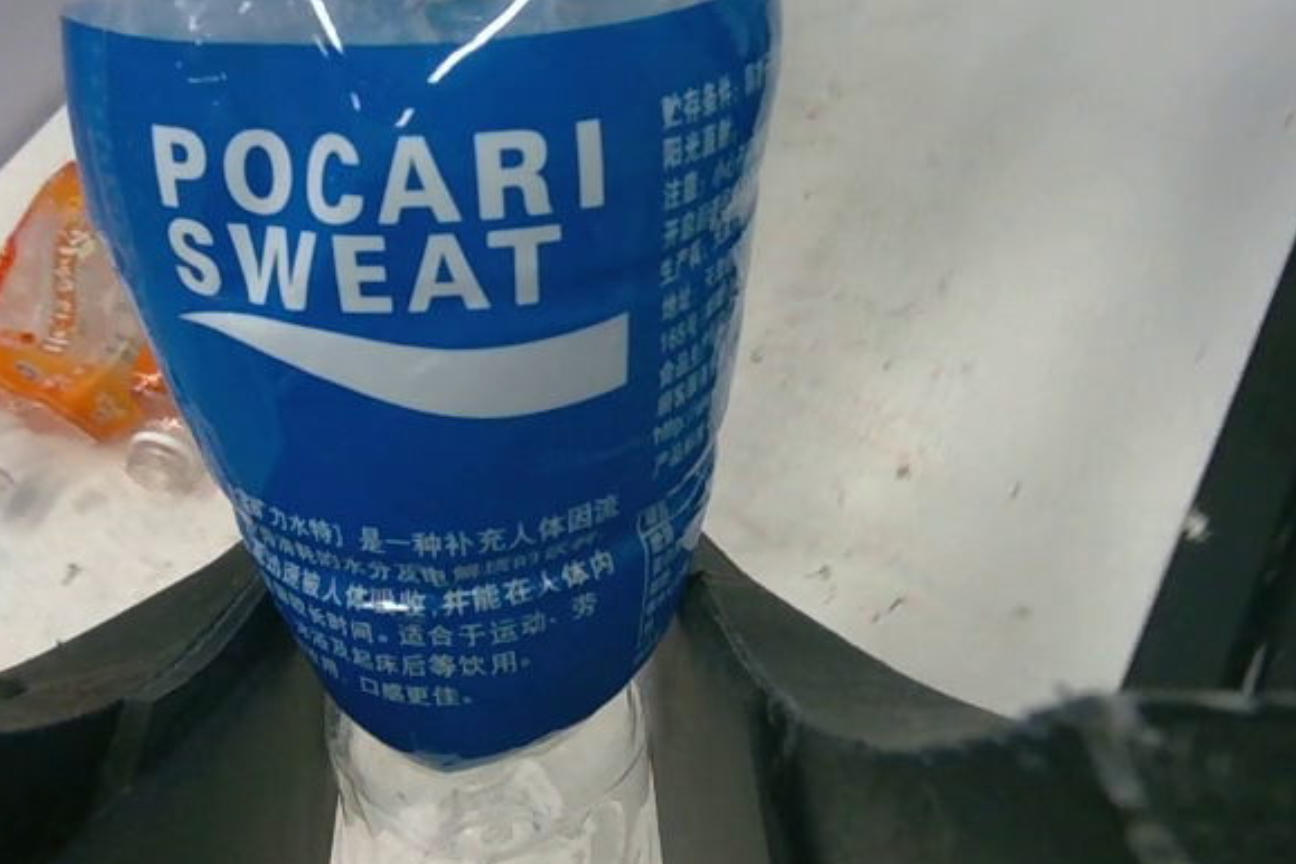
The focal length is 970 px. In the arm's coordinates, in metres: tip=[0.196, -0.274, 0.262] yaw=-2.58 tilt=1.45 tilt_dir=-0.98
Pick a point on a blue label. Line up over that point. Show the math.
Blue label: at (424, 224)
Where the gripper would land: (494, 513)
Error right in the image: about 0.018 m, after correcting for the viewing angle (in raw pixels, the point is left of the landing spot)
Error up in the image: about -0.018 m, after correcting for the viewing angle (in raw pixels, the point is above the landing spot)
Image right, in the arm's axes = (cos(yaw), sin(yaw)) = (cos(-2.58), sin(-2.58)) = (-0.846, -0.533)
Image up, in the arm's axes = (-sin(yaw), cos(yaw)) = (0.533, -0.846)
Move = error right * image right + error up * image up = 0.018 * (-0.846, -0.533) + (-0.018) * (0.533, -0.846) = (-0.025, 0.006) m
Target = tip + move = (0.196, -0.274) + (-0.025, 0.006) = (0.171, -0.268) m
Distance to move = sqrt((-0.025)^2 + 0.006^2) = 0.026 m
Lined up to begin with (within 0.02 m)? 0.026 >= 0.02, so no
